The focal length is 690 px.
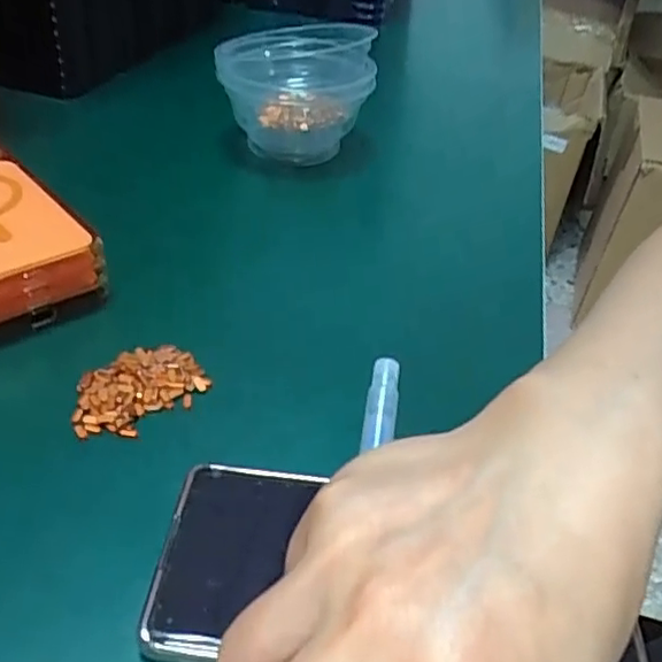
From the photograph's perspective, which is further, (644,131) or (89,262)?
(644,131)

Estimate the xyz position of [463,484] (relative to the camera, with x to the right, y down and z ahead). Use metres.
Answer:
(0.034, 0.039, 0.178)

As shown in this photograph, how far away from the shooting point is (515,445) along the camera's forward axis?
0.185m

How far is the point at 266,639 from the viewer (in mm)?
173

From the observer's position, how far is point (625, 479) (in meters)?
0.180

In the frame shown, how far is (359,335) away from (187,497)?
1.598 feet

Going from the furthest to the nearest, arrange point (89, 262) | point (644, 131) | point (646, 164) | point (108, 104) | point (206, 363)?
point (644, 131) → point (646, 164) → point (206, 363) → point (108, 104) → point (89, 262)

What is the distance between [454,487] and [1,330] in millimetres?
246

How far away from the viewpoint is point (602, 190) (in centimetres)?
192.3

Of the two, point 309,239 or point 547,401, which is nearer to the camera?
point 547,401

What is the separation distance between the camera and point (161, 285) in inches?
24.77

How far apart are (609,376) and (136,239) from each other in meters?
0.469

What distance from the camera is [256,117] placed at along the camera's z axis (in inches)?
19.29

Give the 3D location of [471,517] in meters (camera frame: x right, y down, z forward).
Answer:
(0.034, 0.045, 0.169)

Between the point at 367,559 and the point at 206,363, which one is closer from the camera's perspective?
the point at 367,559

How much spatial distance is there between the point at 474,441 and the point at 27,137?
1.594ft

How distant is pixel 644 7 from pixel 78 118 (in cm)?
213.0

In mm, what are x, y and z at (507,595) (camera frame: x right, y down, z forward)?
(39, 58, 152)

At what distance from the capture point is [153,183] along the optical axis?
54.4 centimetres

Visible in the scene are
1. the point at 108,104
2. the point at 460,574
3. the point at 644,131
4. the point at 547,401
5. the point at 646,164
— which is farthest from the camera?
the point at 644,131

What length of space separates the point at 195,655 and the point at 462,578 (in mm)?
102

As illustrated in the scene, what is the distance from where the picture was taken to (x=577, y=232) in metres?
2.020

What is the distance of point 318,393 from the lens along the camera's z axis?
0.750 metres
